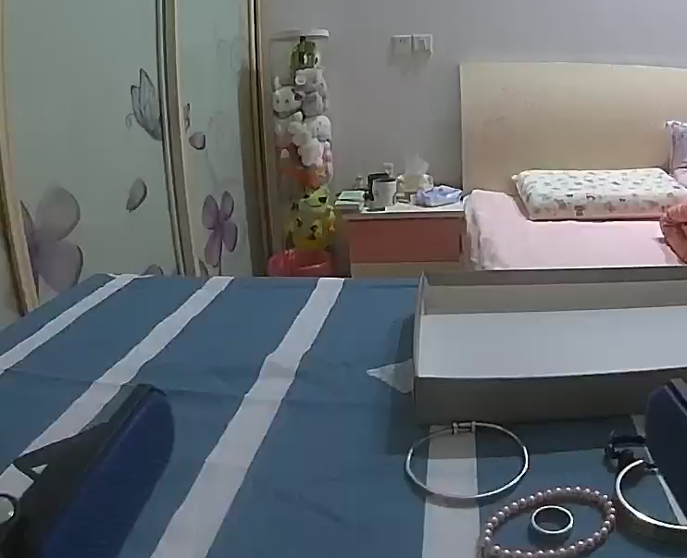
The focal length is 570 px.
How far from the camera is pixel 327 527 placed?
0.892 feet

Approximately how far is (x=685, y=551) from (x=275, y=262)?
83.56 inches

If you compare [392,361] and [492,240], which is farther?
[492,240]

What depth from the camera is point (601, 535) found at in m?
0.24

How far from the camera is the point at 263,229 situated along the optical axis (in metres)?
2.54

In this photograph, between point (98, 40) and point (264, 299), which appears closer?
point (264, 299)

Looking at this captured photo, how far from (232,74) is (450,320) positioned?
192.1cm

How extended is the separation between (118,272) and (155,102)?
1.715ft

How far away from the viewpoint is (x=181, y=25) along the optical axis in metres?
1.62

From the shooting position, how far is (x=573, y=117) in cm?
221.4

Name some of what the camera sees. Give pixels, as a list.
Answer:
- small ring (550, 518)

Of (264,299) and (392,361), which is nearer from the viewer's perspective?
(392,361)

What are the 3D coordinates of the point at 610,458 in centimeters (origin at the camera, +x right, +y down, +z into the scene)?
(15.2, 10.8, 29.4)

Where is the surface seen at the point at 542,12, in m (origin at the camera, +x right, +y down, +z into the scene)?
(0.845, -1.156, 2.168)

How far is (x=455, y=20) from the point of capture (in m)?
2.24

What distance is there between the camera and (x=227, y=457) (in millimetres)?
331

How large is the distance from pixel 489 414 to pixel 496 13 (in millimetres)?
2298

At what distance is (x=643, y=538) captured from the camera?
231 mm
